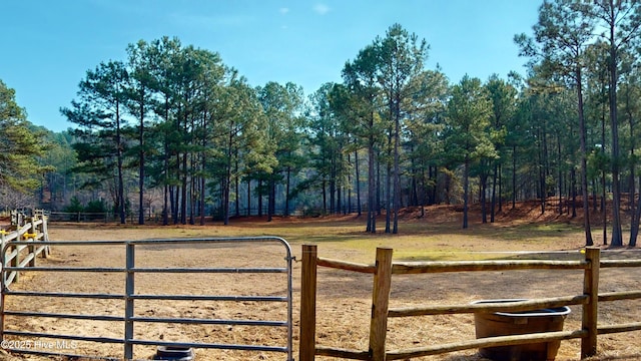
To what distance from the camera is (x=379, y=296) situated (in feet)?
13.0

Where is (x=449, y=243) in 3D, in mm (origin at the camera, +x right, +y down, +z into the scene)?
(6662, 3240, 23328)

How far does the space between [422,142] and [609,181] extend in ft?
53.9

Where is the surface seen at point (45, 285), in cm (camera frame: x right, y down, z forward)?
(-588, 224, 963)

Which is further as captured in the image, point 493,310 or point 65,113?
point 65,113

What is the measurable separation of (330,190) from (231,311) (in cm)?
5205

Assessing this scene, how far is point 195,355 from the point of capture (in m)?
5.08

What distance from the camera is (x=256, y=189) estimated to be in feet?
177

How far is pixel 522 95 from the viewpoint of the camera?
47531mm

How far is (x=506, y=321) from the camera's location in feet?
15.2

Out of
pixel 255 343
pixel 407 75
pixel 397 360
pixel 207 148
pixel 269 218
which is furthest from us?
pixel 269 218

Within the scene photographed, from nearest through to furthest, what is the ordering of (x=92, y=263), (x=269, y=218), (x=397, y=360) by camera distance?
(x=397, y=360), (x=92, y=263), (x=269, y=218)

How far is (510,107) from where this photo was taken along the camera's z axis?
1521 inches

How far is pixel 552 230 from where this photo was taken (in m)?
32.8

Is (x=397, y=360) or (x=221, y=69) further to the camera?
(x=221, y=69)

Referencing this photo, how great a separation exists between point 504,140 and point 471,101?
590cm

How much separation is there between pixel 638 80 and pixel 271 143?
32027 mm

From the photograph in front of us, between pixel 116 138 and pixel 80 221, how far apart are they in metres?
9.25

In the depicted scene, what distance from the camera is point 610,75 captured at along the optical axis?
21.5 m

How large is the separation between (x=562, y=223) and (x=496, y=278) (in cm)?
3115

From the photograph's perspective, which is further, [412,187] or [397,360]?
[412,187]

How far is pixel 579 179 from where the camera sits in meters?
41.8

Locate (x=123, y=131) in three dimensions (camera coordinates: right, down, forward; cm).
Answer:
(-1679, -414, 3844)
